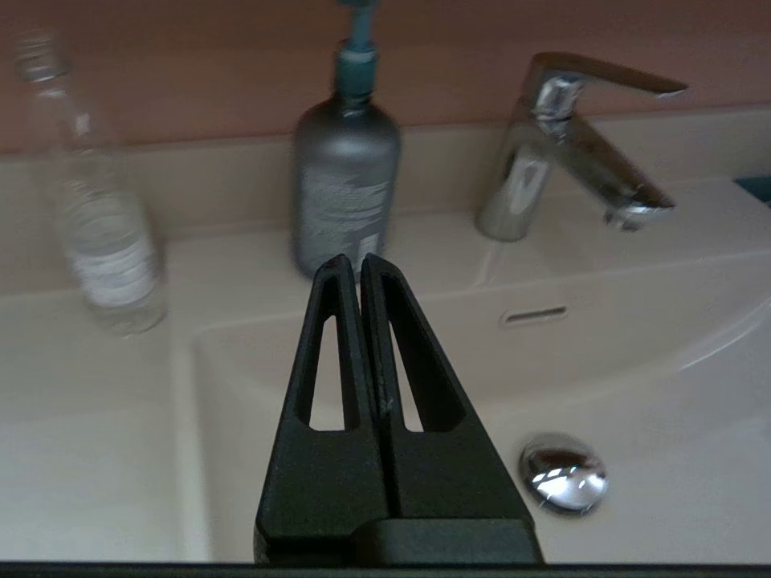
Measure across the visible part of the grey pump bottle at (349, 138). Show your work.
Actual size ≈ 7.3 cm
Edges: (293, 138), (400, 138)
Size in the image = 400 - 293 = 107 px
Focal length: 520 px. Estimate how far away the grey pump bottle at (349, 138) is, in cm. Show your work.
Depth = focal length × actual size / size in the image = 520 × 7.3 / 107 = 35.5 cm
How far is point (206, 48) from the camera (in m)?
0.381
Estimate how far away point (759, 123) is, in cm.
49.5
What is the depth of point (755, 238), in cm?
47.5
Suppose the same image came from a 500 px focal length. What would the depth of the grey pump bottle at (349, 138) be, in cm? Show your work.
Depth = focal length × actual size / size in the image = 500 × 7.3 / 107 = 34.1 cm
